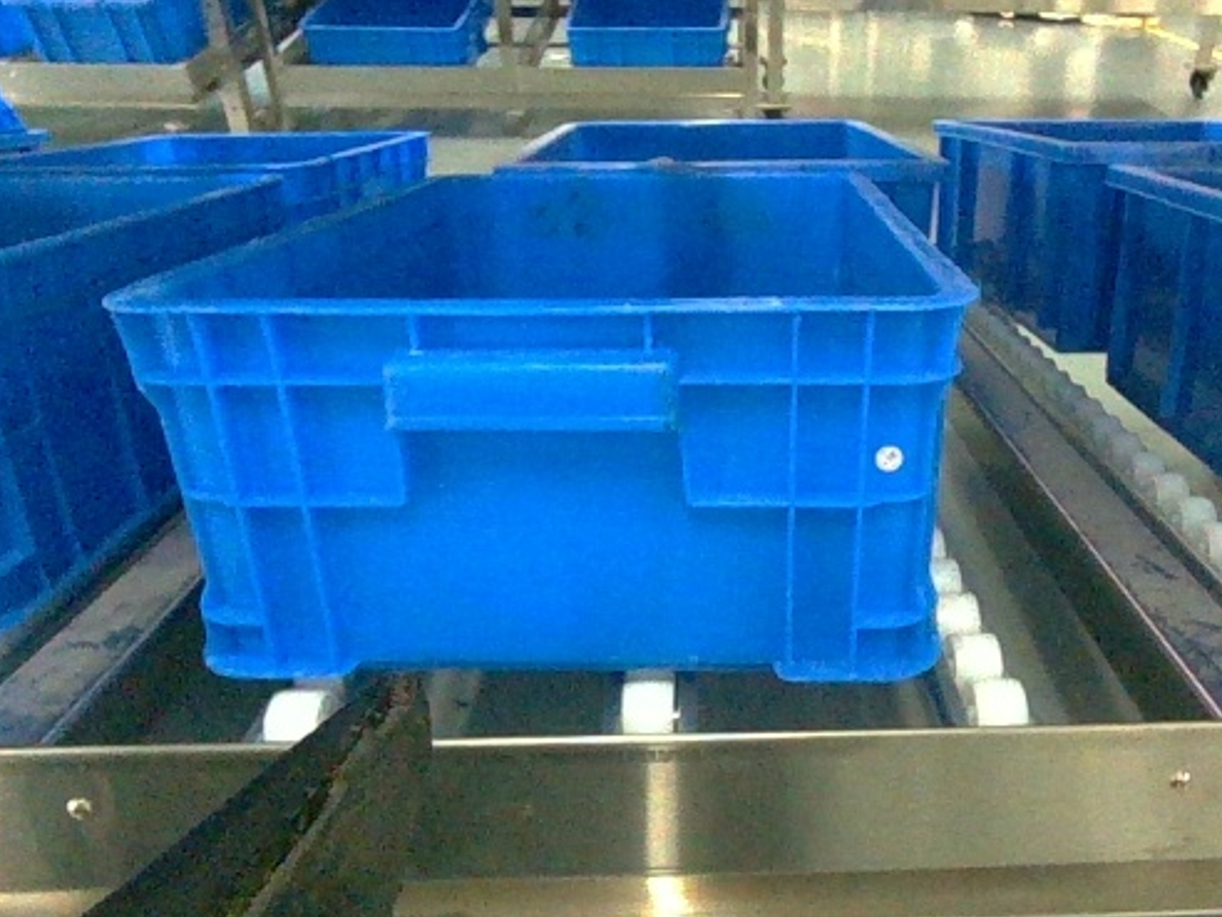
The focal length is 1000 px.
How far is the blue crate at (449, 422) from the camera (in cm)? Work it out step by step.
Real size ≈ 29.4 cm
Opposite edges: (164, 420), (939, 426)
Size in pixels = √((939 − 164)² + (426 − 420)²) = 775 px
Distance from the camera = focal length × real size / size in pixels = 1000 × 29.4 / 775 = 37.9 cm
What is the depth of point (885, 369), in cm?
36.1
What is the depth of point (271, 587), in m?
0.403
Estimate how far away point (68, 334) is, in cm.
49.2
